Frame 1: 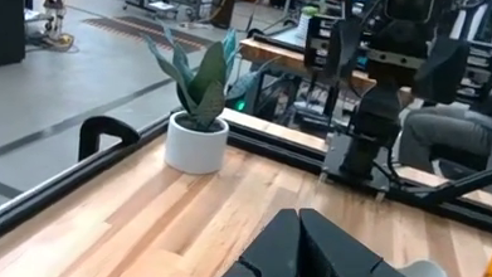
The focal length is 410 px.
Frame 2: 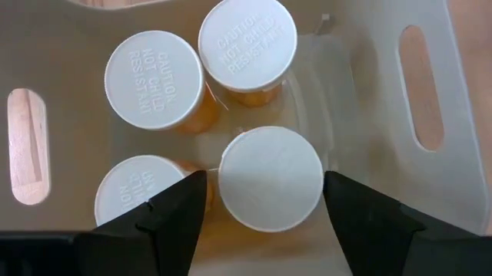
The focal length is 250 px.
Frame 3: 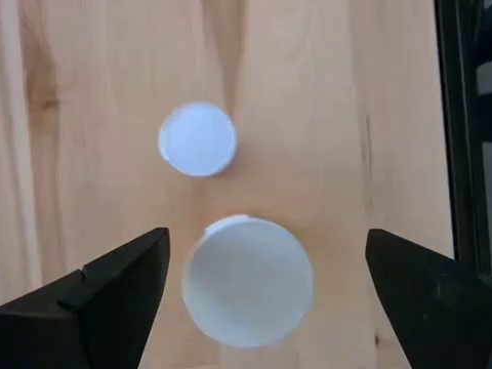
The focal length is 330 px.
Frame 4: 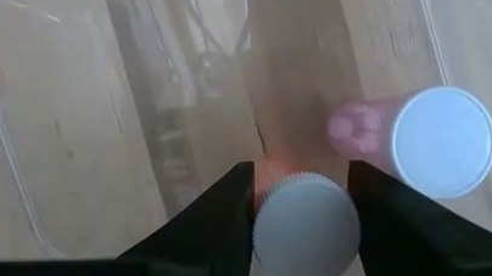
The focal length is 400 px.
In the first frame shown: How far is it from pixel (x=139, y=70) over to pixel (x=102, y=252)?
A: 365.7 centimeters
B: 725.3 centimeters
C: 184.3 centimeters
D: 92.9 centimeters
A

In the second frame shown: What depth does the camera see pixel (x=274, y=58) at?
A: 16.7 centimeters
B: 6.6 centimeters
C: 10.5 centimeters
C

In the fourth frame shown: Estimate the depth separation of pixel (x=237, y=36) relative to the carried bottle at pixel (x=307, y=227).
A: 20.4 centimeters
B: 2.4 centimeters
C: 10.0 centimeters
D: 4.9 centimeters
D

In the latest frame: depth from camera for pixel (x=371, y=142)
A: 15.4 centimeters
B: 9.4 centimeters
B

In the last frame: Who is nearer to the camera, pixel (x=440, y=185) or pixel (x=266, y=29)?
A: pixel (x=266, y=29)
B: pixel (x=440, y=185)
B

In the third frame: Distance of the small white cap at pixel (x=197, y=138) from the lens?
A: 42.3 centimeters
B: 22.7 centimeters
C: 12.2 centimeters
C

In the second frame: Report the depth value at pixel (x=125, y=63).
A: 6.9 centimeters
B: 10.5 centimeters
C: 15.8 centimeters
B

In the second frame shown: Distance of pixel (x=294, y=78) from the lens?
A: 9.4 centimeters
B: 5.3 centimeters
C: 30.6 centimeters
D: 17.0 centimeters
D

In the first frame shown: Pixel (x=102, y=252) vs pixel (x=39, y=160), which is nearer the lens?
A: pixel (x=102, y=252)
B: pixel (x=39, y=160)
A

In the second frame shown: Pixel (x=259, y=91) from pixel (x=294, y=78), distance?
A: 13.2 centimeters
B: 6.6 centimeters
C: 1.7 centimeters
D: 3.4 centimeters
B

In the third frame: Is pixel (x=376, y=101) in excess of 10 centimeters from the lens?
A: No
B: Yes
B

